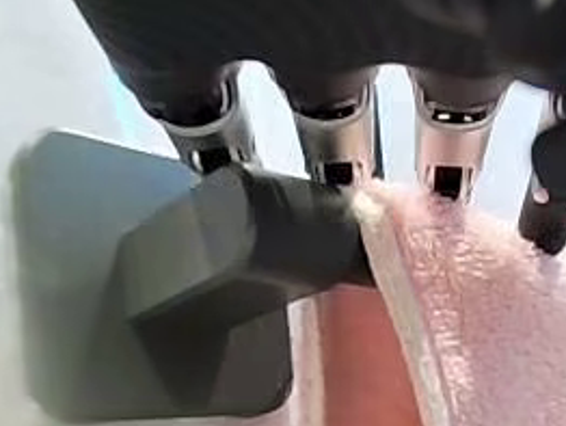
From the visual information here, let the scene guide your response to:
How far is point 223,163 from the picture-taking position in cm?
16.3

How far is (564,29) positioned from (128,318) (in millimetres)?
164

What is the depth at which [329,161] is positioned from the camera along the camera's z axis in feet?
0.523

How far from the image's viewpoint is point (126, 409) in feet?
0.634

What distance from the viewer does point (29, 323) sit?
0.193m

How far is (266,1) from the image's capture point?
8.3cm

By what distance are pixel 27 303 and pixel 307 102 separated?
99 mm

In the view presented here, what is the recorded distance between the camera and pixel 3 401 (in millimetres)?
184

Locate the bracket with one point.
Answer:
[169, 293]

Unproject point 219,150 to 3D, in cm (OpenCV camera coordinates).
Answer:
(-1.3, -1.3, 15.8)

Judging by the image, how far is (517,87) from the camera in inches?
13.25

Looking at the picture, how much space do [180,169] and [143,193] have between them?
15 millimetres

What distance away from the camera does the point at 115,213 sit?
0.210 meters

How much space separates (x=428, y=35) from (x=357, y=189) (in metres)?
0.090

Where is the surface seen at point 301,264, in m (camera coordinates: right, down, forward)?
(0.004, 0.012, 0.159)
